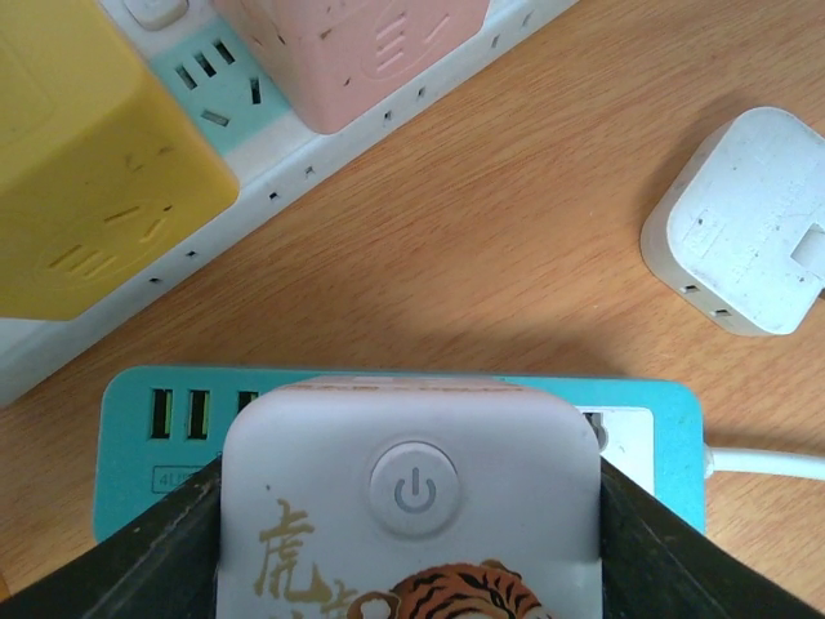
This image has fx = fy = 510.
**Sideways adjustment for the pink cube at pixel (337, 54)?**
For the fingers to line up with the pink cube at pixel (337, 54), the hand should shift 0.7 inches left.

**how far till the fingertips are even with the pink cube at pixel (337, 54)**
Along where the gripper points, the separation between its tips and the pink cube at pixel (337, 54) is 2.0 inches.

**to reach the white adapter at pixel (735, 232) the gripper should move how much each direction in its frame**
The three-part move needed to put the fingertips on the white adapter at pixel (735, 232) is 3.7 inches right, 1.1 inches up and 2.8 inches forward.

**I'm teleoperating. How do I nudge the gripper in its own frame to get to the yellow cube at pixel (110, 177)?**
The hand-frame displacement from the fingertips to the yellow cube at pixel (110, 177) is 2.2 inches left, 2.1 inches up and 0.8 inches forward.

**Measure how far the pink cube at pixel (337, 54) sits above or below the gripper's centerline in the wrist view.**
In the wrist camera image, the vertical offset of the pink cube at pixel (337, 54) from the gripper's pointing line is 2.9 inches up.

